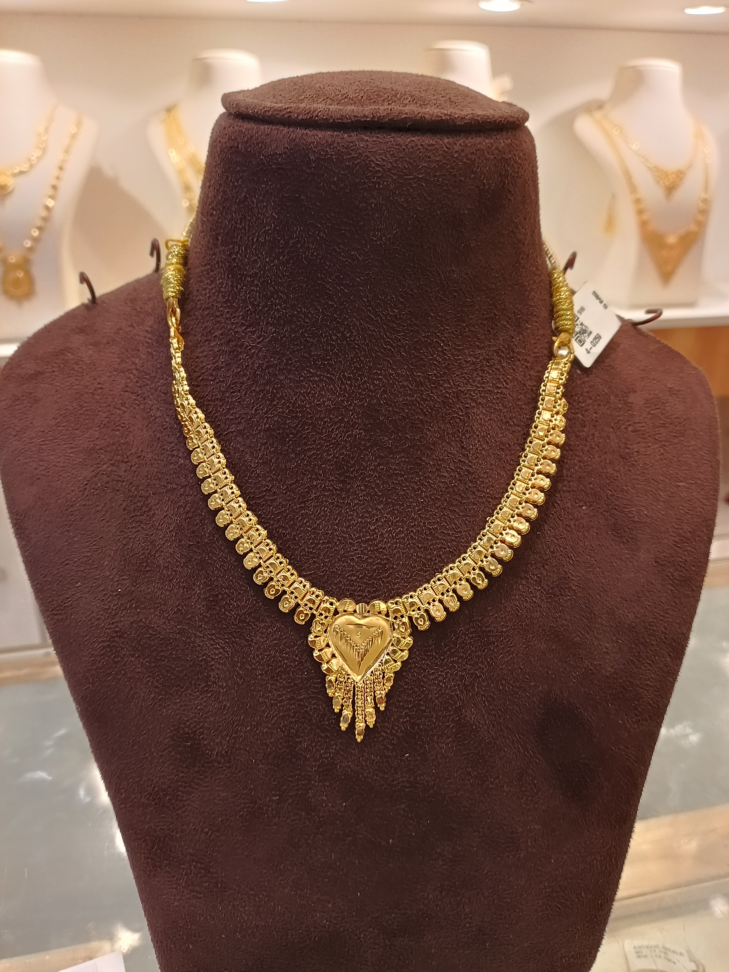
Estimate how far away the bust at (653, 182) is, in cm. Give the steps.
Opposite edges: (635, 59), (672, 305)
Actual span ≈ 38.3 cm
Span in the image = √((672 - 635)² + (305 - 59)²) = 249 px
Focal length ≈ 760 px
Depth = focal length · actual span / span in the image = 760 · 38.3 / 249 = 116.9 cm
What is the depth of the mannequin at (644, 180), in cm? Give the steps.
Opposite edges: (633, 59), (668, 304)
Actual span ≈ 38.0 cm
Span in the image = √((668 - 633)² + (304 - 59)²) = 247 px
Depth = focal length · actual span / span in the image = 760 · 38.0 / 247 = 116.9 cm
